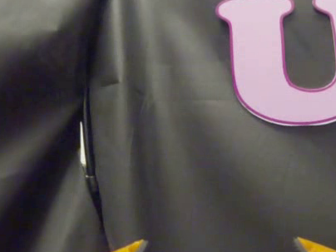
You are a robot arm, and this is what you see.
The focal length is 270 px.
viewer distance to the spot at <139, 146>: 47.0 cm
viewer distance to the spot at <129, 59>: 47.6 cm
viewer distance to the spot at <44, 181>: 39.8 cm
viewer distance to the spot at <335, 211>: 41.8 cm
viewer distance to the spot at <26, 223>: 35.2 cm
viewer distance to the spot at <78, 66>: 45.8 cm
